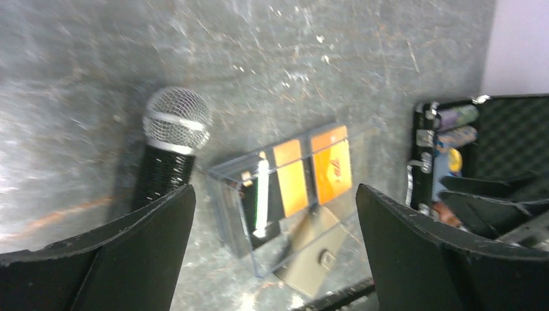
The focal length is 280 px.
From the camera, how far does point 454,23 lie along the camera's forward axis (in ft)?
1.832

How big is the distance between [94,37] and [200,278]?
0.753 ft

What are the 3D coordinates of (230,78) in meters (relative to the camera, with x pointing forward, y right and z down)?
(0.271, -0.047, -0.076)

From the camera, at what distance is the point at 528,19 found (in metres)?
0.665

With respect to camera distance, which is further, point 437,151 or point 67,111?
point 437,151

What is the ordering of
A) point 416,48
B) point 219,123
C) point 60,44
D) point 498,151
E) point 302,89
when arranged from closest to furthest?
point 60,44 < point 219,123 < point 302,89 < point 416,48 < point 498,151

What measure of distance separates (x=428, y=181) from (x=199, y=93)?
1.409ft

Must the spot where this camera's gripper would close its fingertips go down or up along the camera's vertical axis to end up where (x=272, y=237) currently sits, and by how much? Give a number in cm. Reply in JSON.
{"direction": "down", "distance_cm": 7.6}

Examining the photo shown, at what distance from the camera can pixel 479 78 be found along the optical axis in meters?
0.692

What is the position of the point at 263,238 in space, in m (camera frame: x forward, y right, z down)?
(0.317, -0.018, 0.092)

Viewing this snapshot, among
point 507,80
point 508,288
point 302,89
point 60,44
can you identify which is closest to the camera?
point 508,288

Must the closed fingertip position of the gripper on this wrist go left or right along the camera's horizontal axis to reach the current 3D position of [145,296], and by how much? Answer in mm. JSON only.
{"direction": "left", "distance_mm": 43}

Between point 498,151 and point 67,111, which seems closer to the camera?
point 67,111

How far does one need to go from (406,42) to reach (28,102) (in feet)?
1.608

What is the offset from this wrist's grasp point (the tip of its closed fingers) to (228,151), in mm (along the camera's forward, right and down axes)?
(131, -49, -24)

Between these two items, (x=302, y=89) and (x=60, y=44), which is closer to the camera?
(x=60, y=44)

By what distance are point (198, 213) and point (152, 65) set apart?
13.8cm

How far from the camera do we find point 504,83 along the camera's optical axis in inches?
27.42

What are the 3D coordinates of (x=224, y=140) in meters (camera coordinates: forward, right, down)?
(0.276, -0.054, -0.016)

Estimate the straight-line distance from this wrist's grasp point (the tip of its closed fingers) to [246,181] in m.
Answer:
0.120

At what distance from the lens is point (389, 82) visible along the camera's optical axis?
444 mm

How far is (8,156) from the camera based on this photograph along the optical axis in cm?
18.0

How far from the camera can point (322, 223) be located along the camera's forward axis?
0.386m

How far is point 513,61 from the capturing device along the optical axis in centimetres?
68.3

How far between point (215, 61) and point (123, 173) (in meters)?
0.126

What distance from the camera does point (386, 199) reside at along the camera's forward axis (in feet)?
0.386

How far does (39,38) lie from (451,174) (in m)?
0.680
